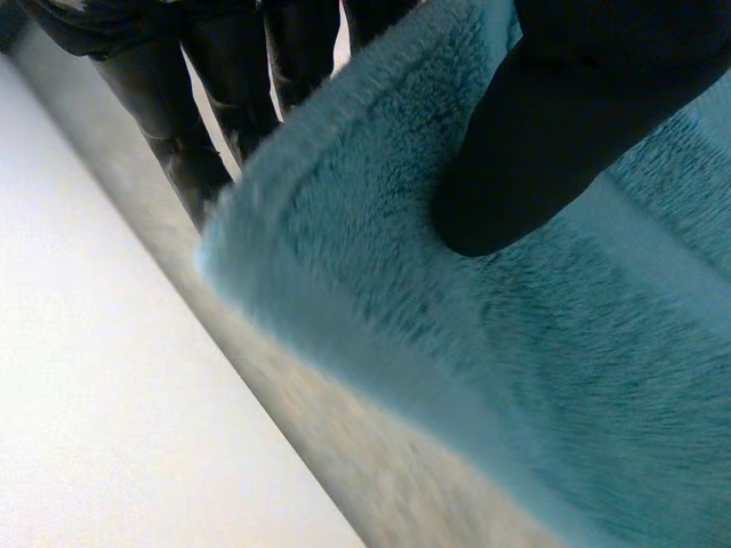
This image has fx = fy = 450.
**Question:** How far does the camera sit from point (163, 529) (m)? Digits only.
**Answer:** 0.493

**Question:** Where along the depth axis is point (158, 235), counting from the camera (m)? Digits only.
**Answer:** 0.780

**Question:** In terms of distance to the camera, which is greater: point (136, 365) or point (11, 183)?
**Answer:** point (11, 183)

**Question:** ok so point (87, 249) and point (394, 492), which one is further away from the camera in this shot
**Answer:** point (87, 249)

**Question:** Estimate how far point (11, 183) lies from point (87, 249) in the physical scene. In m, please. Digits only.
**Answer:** 0.216

